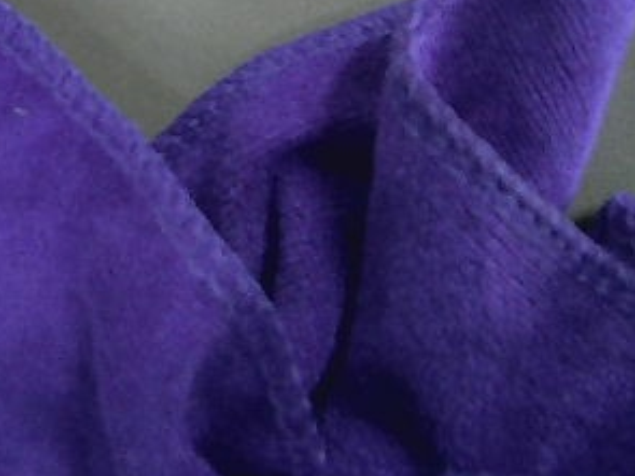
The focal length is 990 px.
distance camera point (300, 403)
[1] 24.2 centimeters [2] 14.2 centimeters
[2]
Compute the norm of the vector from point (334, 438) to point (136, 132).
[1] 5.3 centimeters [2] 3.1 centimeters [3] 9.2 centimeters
[1]
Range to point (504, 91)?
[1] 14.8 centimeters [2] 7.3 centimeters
[1]
